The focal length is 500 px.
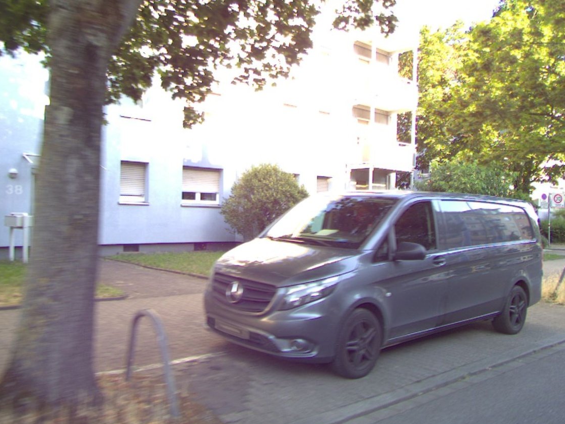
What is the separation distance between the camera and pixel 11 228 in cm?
1271

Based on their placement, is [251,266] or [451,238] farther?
[451,238]

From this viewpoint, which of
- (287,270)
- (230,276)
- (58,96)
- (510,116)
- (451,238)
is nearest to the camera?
(58,96)

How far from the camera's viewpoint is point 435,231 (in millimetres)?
6173

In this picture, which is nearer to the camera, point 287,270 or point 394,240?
point 287,270

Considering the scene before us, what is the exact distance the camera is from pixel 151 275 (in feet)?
36.0

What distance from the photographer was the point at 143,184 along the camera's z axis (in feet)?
54.8

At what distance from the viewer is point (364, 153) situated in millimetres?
22452

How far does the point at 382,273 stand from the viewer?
5.19m

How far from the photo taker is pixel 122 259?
14.1 meters

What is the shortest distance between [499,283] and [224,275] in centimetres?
371

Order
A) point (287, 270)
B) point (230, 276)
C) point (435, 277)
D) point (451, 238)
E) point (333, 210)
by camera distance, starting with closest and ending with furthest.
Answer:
point (287, 270) < point (230, 276) < point (435, 277) < point (451, 238) < point (333, 210)

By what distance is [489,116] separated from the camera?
11691 millimetres

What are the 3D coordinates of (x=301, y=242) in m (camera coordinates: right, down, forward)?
(0.20, 0.33, 5.65)

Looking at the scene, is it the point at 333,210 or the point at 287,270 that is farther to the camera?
the point at 333,210

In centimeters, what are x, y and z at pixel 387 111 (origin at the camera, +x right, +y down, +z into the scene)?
(490, -460, 2519)

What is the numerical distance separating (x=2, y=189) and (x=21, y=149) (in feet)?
4.01

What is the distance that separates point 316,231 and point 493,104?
246 inches

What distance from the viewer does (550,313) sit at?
29.2 ft

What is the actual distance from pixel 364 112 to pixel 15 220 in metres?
16.7

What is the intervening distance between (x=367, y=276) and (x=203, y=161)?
13772mm

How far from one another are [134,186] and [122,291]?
8479 millimetres

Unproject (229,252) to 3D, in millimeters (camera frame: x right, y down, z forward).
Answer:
(-612, 442, 5742)
